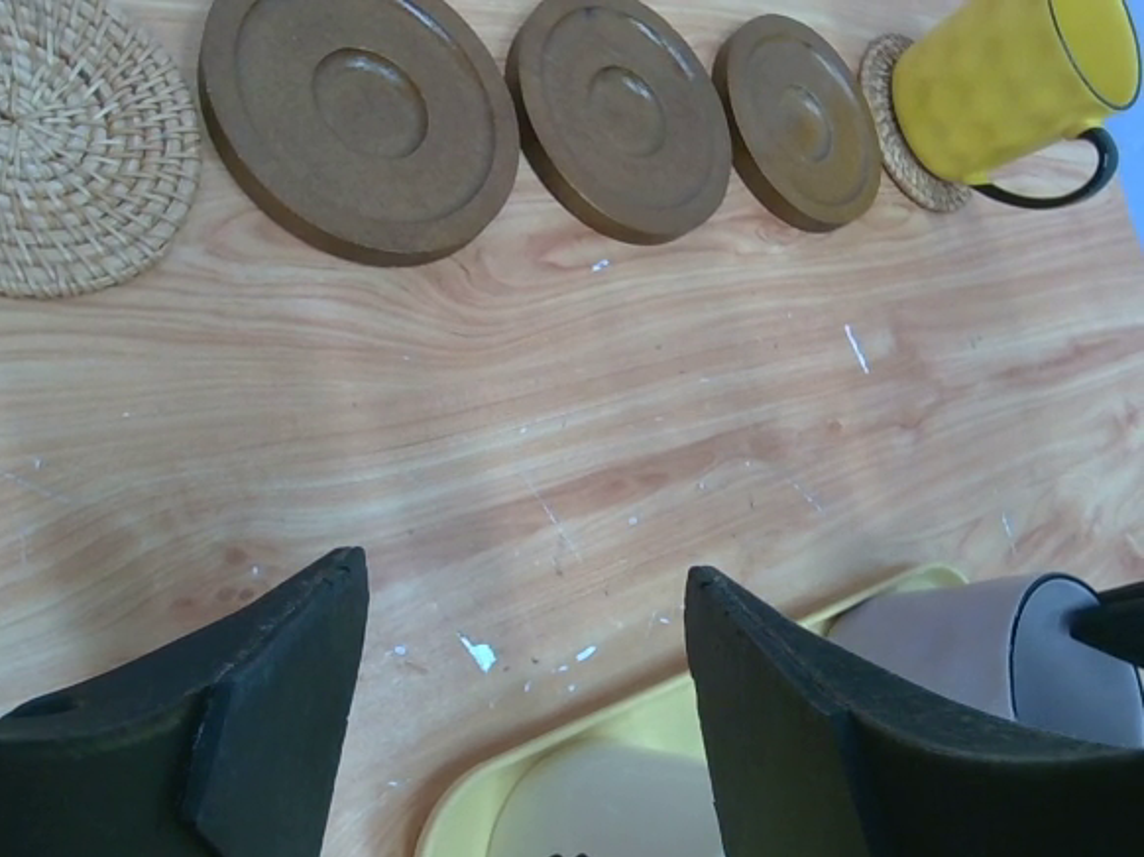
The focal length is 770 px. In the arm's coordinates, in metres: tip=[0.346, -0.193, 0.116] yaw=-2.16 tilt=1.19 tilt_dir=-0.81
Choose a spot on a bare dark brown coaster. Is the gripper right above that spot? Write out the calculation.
Bare dark brown coaster: pixel (804, 138)
Where the gripper would land: (363, 609)
Error right in the picture ≈ 0.199 m
Error up in the picture ≈ 0.242 m
Picture right, in the arm's axes = (cos(yaw), sin(yaw)) = (cos(-2.16), sin(-2.16)) = (-0.556, -0.831)
Picture up, in the arm's axes = (-sin(yaw), cos(yaw)) = (0.831, -0.556)
Move = error right × picture right + error up × picture up = 0.199 × (-0.556, -0.831) + 0.242 × (0.831, -0.556) = (0.090, -0.300) m
New position = tip + move = (0.346, -0.193) + (0.090, -0.300) = (0.436, -0.493) m
Distance to move = √(0.090² + (-0.300)²) = 0.313 m
Lined up (within 0.02 m)? 0.313 ≥ 0.02, so no
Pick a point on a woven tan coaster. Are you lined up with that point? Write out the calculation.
Woven tan coaster: pixel (46, 138)
Where the gripper would land: (363, 609)
Error right in the picture ≈ -0.104 m
Error up in the picture ≈ 0.120 m
Picture right, in the arm's axes = (cos(yaw), sin(yaw)) = (cos(-2.16), sin(-2.16)) = (-0.556, -0.831)
Picture up, in the arm's axes = (-sin(yaw), cos(yaw)) = (0.831, -0.556)
Move = error right × picture right + error up × picture up = -0.104 × (-0.556, -0.831) + 0.120 × (0.831, -0.556) = (0.158, 0.020) m
New position = tip + move = (0.346, -0.193) + (0.158, 0.020) = (0.504, -0.173) m
Distance to move = √(0.158² + 0.020²) = 0.159 m
Lined up (within 0.02 m)? 0.159 ≥ 0.02, so no
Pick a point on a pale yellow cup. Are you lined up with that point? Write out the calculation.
Pale yellow cup: pixel (1015, 77)
Where the gripper would land: (363, 609)
Error right in the picture ≈ 0.279 m
Error up in the picture ≈ 0.270 m
Picture right, in the arm's axes = (cos(yaw), sin(yaw)) = (cos(-2.16), sin(-2.16)) = (-0.556, -0.831)
Picture up, in the arm's axes = (-sin(yaw), cos(yaw)) = (0.831, -0.556)
Move = error right × picture right + error up × picture up = 0.279 × (-0.556, -0.831) + 0.270 × (0.831, -0.556) = (0.069, -0.382) m
New position = tip + move = (0.346, -0.193) + (0.069, -0.382) = (0.415, -0.575) m
Distance to move = √(0.069² + (-0.382)²) = 0.388 m
Lined up (within 0.02 m)? 0.388 ≥ 0.02, so no
